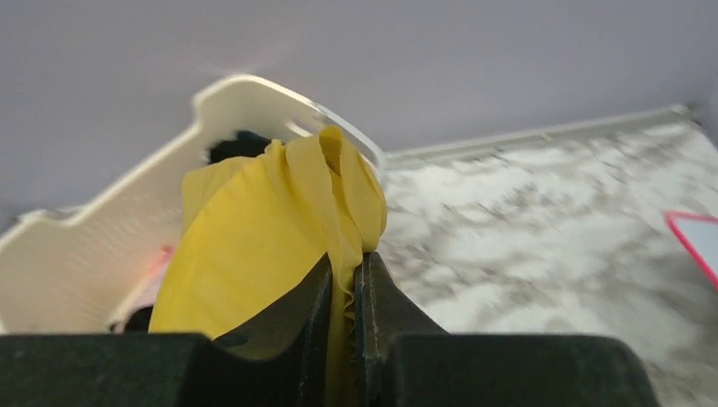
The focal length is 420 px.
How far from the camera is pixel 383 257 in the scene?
599 mm

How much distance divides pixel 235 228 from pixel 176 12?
39.5cm

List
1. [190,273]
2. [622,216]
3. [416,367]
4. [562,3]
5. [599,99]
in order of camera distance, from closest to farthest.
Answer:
[416,367] → [190,273] → [562,3] → [622,216] → [599,99]

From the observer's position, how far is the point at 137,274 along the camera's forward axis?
22.53 inches

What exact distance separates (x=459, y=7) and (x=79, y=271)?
55.0cm

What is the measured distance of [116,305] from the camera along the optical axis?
1.823 ft

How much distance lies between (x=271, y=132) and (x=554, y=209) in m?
0.430

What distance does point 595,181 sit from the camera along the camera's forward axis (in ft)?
2.114

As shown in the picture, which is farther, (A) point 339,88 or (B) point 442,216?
(B) point 442,216

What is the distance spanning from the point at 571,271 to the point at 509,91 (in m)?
0.279

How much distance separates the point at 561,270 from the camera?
0.569m

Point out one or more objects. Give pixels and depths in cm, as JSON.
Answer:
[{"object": "yellow garment", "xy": [265, 213], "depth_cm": 16.8}, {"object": "basket", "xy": [81, 250], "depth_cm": 49.0}]

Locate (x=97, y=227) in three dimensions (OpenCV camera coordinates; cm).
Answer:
(-30.5, 2.8, 49.5)

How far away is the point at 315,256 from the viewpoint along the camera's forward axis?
152mm

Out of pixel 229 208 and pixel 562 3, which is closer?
pixel 229 208

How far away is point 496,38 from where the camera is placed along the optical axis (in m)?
0.552

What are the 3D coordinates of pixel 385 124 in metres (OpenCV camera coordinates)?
(0.042, -0.122, 0.653)

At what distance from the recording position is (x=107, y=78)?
0.517 meters
